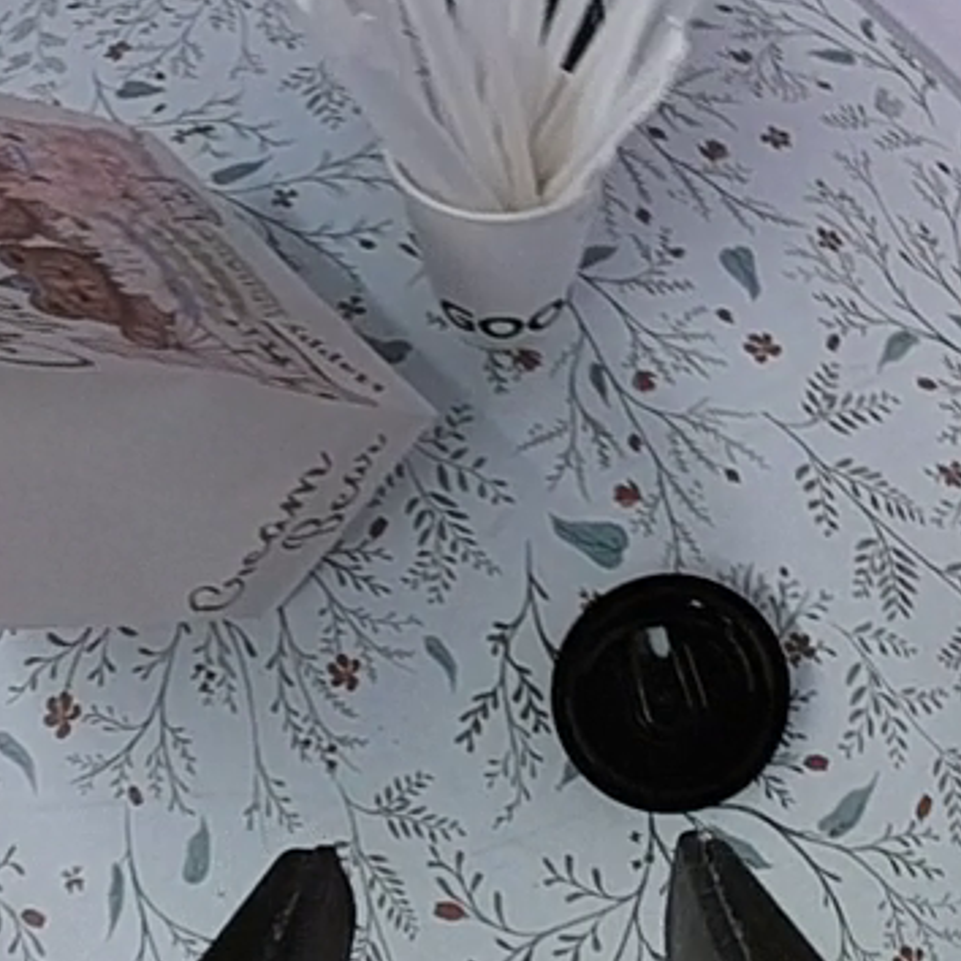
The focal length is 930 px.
[request] In the direction the gripper is pointing, how far off is the black lid? (Unit: centimeters) Roughly is fine. Say it as you would aloud.
[reply] Twenty centimetres.
[request] Looking at the gripper, is the black lid off to its left or its right?
[reply] Right.
